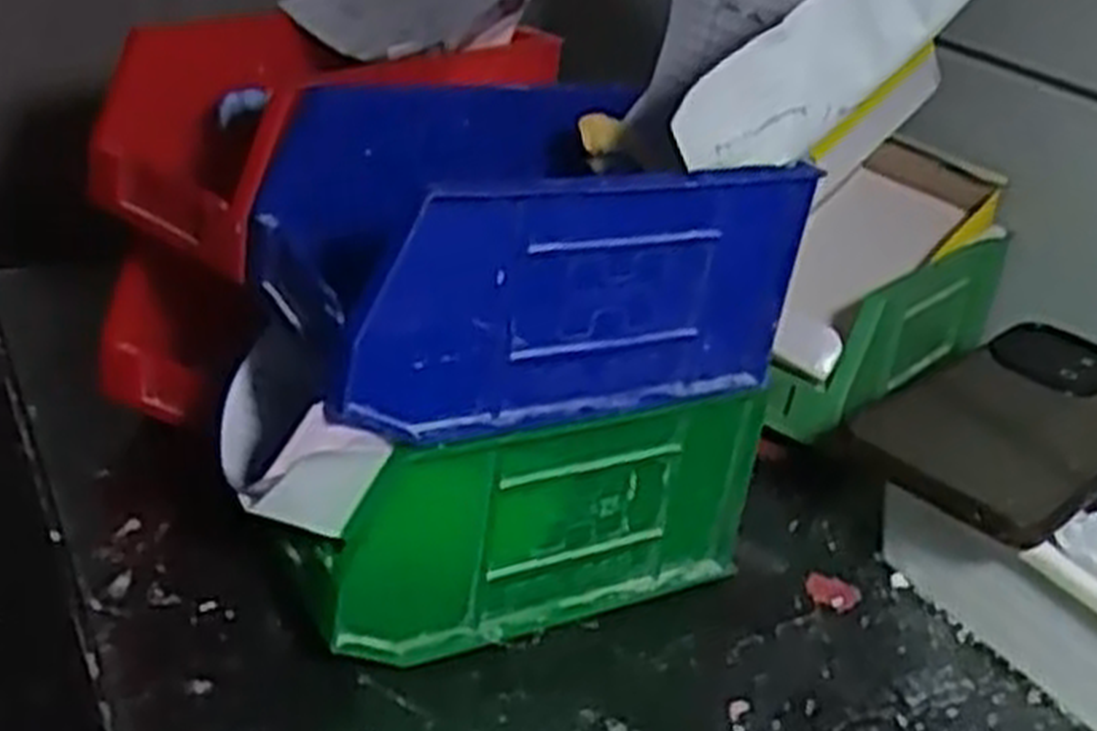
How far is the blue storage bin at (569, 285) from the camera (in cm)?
43.2
